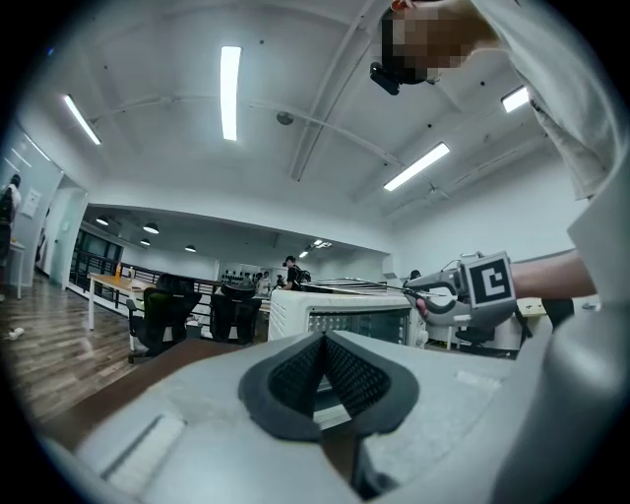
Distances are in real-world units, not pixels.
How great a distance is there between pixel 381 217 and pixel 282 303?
3.956 m

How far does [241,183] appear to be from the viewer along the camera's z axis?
2453 mm

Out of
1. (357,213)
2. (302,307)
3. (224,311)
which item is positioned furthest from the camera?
(357,213)

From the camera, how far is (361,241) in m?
3.313

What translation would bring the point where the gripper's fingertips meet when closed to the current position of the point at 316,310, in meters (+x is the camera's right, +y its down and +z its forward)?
(-0.010, 0.039, 0.125)

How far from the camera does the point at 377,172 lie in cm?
266.9

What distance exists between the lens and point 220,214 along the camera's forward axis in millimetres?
2262

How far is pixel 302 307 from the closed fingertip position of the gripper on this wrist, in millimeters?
120

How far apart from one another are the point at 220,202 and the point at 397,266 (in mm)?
4096

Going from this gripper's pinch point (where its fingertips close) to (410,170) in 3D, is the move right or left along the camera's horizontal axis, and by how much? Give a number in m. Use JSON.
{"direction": "right", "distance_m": 1.380}

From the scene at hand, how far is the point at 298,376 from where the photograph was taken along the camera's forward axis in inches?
2.83

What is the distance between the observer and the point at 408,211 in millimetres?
3307

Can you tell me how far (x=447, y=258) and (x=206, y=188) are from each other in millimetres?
4775

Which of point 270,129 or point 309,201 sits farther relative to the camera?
point 309,201

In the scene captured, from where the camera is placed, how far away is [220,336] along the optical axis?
1377 mm

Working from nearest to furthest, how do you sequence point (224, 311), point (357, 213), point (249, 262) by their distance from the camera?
1. point (224, 311)
2. point (357, 213)
3. point (249, 262)

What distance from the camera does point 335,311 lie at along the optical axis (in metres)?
0.252

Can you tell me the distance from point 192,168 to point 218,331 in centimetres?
289.9

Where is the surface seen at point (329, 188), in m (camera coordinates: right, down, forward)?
(0.258, -1.509, 3.191)

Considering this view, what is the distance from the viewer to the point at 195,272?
11.725ft

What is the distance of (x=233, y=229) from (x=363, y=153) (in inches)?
153.23

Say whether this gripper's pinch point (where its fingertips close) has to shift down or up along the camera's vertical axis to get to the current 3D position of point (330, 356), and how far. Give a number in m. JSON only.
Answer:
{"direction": "down", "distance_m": 0.020}

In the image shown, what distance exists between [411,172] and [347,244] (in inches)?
73.02

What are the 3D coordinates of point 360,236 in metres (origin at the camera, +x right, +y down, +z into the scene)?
(0.987, -0.417, 3.323)

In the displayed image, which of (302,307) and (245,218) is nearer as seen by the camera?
(302,307)

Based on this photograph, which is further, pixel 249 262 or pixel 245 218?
pixel 249 262

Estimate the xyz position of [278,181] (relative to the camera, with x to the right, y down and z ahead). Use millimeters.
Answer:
(-800, -1475, 2748)
